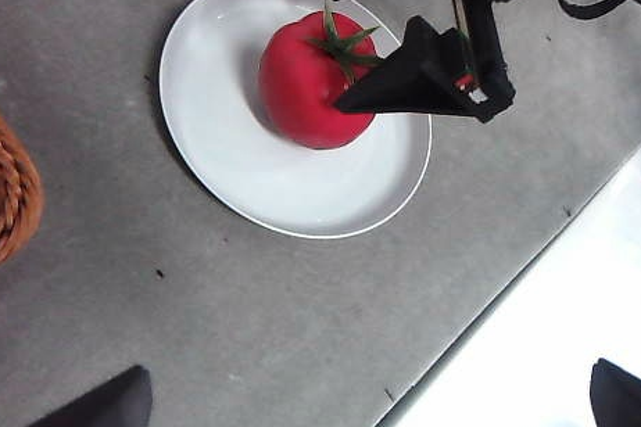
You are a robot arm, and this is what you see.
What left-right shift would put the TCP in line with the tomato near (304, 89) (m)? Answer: Left by 0.041 metres.
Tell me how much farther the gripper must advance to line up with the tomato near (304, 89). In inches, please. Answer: 10.4 inches.
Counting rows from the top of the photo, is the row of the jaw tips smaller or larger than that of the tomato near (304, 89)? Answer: Larger.
